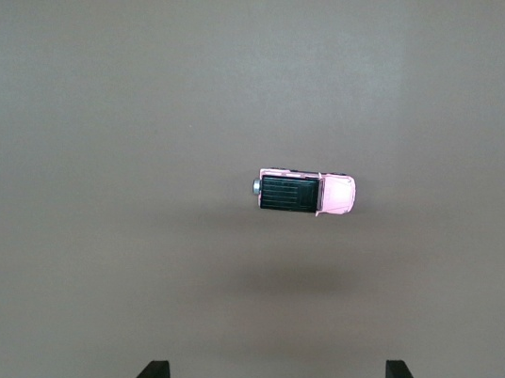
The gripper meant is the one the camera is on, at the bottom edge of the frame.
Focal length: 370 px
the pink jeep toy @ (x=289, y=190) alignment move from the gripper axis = left by 0.5cm and up by 8.5cm
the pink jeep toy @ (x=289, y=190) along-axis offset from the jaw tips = 29.1cm
